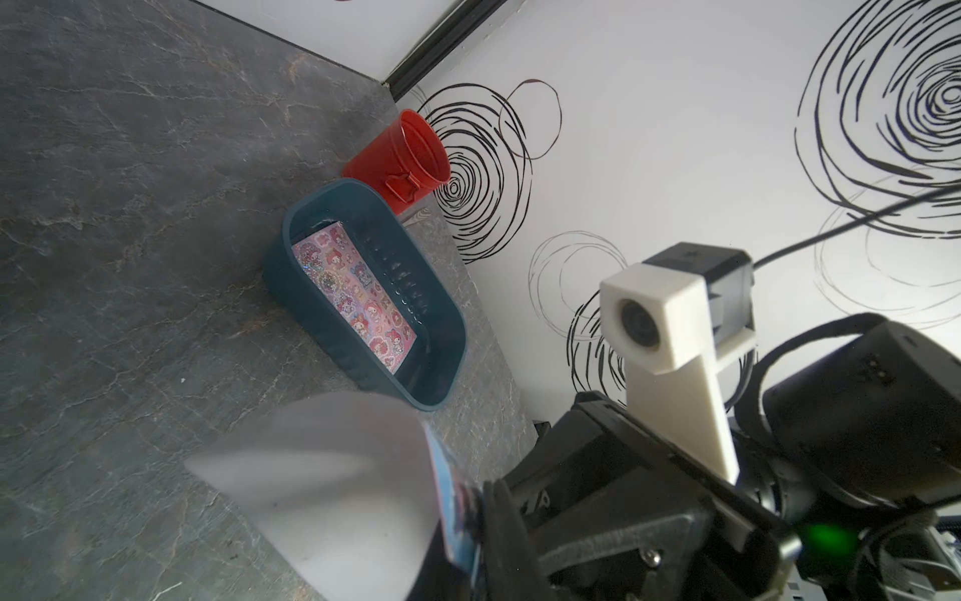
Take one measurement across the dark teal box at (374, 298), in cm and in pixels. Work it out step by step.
True size ~ 16.7 cm
Edge pixels: (321, 348), (422, 255)
Size in the image = sqrt((422 - 321)**2 + (348 - 255)**2) = 137 px
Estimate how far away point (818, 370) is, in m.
0.16
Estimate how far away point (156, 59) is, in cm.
30.5
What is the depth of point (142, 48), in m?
0.30
